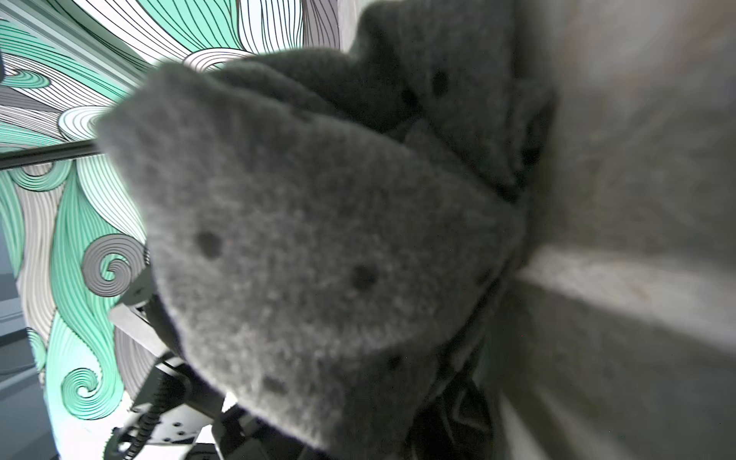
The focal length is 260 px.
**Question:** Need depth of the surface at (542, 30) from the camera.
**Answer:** Approximately 0.046 m.

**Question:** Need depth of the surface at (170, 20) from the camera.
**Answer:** Approximately 0.389 m.

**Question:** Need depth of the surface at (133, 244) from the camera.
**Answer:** Approximately 0.669 m.

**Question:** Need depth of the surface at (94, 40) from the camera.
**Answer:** Approximately 0.396 m.

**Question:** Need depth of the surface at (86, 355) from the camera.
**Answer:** Approximately 0.630 m.

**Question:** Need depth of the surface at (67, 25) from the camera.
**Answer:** Approximately 0.369 m.

